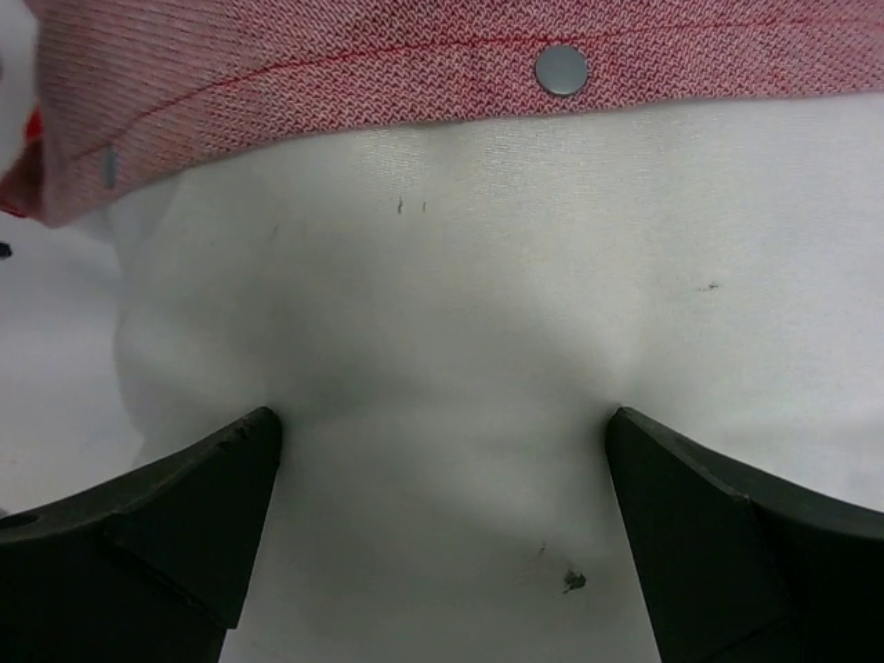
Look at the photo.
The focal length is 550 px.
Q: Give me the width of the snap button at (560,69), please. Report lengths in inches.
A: 0.5 inches
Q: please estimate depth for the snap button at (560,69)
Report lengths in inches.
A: 5.1 inches
